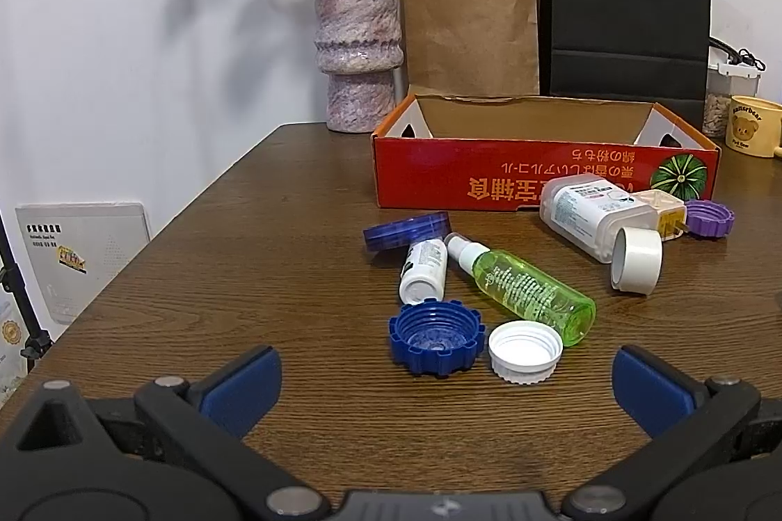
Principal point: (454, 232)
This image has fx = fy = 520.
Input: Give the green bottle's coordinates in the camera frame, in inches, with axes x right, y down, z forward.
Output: (1.6, 1.5, 12.4)
